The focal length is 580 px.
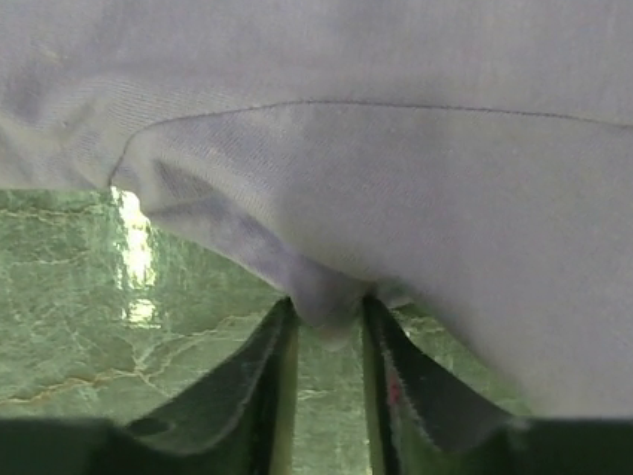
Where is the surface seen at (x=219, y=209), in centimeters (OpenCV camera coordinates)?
(-2.4, -0.7, 14.4)

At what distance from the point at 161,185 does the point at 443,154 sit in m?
0.068

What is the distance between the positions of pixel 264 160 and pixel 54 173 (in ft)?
0.168

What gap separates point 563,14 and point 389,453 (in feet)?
0.329

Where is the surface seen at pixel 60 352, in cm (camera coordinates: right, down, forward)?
(-7.0, 3.1, 16.0)

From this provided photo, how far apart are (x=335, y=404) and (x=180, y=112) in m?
0.088

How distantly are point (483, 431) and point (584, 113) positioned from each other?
0.092m

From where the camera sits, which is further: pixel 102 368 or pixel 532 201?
pixel 102 368

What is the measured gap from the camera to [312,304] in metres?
0.151

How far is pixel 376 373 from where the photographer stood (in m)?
0.125

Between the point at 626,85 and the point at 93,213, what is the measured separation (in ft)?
0.430

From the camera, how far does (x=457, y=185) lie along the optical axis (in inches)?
5.50

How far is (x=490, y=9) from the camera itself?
0.126 metres

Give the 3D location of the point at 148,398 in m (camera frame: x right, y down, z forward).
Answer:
(-0.047, 0.045, 0.164)

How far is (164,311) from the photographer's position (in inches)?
6.11

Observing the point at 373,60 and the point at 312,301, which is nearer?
the point at 373,60

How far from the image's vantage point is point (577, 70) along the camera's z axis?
0.130 m

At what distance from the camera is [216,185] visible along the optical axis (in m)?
0.140

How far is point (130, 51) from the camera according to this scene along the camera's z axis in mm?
132

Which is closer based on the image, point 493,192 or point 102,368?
point 493,192

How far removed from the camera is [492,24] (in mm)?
127
